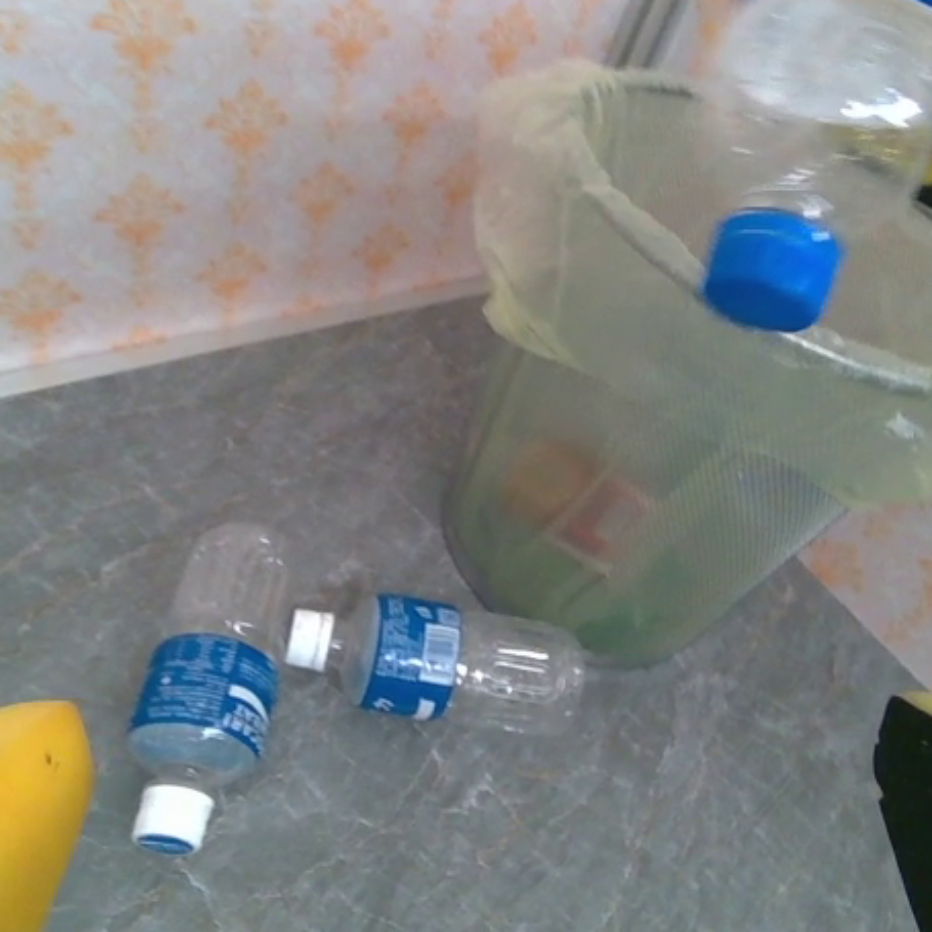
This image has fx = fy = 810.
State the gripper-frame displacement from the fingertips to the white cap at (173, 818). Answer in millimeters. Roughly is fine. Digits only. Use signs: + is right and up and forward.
(-130, -224, 169)

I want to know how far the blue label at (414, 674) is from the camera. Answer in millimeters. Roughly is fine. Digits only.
416

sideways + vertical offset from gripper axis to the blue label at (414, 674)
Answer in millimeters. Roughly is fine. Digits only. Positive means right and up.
(-31, -217)

